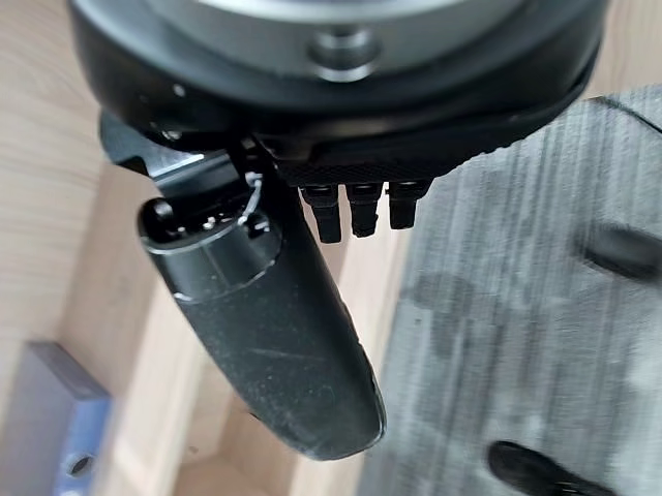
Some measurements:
Is it pixel 302,98 or pixel 617,477 that's farther from the camera?
pixel 617,477
How much distance separates the camera from pixel 650,196, in centimeters? No need to be exact.
48
Between pixel 215,242 and pixel 573,314, what's closest to the camera?
pixel 215,242
how much deeper in the frame is pixel 485,416 than pixel 133,433
(in centimeters) No need to be exact.
25
